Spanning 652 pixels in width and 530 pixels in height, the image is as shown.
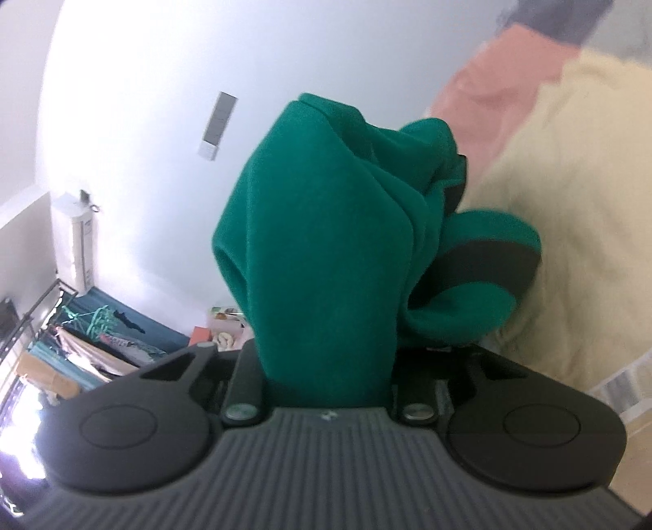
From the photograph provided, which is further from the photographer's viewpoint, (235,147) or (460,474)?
(235,147)

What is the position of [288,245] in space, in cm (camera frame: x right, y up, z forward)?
(-1.1, 0.4, 7.0)

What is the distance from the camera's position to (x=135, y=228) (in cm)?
174.3

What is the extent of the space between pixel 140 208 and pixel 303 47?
1.395 m

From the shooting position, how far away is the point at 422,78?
1.223m

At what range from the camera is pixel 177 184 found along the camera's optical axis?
158.0cm

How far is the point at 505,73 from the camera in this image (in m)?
0.224

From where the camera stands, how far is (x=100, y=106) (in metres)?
1.255

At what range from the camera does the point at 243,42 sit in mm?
1129

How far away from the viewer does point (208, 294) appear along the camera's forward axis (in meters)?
2.040

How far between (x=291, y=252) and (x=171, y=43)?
5.729 feet

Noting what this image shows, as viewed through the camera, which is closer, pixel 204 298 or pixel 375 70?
pixel 375 70

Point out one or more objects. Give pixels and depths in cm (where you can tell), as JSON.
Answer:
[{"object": "air conditioner", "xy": [78, 245], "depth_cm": 159.3}, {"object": "clothes rack", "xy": [82, 347]}, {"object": "cream bedspread", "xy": [579, 204]}, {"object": "black band", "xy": [485, 261]}]

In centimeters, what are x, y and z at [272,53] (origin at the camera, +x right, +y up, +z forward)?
(-29.3, 99.4, 116.9)

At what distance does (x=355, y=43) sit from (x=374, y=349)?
1485mm

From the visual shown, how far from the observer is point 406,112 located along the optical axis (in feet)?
4.361

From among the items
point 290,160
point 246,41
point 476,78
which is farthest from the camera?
point 246,41

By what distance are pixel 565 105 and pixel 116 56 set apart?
6.605 feet
